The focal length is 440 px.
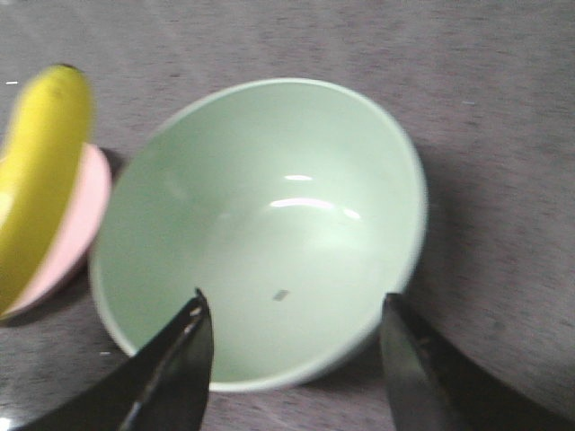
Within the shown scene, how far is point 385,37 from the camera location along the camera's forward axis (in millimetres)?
432

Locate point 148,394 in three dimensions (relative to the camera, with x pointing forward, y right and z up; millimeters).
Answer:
(73, -24, -31)

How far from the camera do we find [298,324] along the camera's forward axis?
0.939 feet

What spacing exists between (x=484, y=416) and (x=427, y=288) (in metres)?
0.236

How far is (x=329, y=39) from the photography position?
0.454m

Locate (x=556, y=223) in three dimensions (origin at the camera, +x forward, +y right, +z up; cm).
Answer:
(28.7, 17.1, -1.1)

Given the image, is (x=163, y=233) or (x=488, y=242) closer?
(x=488, y=242)

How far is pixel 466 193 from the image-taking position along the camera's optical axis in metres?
0.317

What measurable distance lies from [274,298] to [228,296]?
0.034 m

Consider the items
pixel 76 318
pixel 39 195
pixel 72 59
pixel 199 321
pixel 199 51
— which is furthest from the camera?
pixel 72 59

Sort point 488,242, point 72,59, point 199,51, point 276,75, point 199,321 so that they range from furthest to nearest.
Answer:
1. point 72,59
2. point 199,51
3. point 276,75
4. point 488,242
5. point 199,321

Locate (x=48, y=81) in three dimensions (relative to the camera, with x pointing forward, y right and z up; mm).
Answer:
(230, -125, 65)

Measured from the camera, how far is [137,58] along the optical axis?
0.544m

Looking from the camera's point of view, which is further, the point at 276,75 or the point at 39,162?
the point at 276,75

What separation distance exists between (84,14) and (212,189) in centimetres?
48.2

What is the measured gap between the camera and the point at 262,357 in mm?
271

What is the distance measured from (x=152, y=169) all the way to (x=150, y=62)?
27.2 centimetres

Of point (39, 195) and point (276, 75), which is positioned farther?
point (276, 75)

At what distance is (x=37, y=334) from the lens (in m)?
0.363

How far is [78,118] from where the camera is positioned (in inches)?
8.98

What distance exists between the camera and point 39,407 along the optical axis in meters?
0.327

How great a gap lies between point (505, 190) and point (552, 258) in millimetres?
56
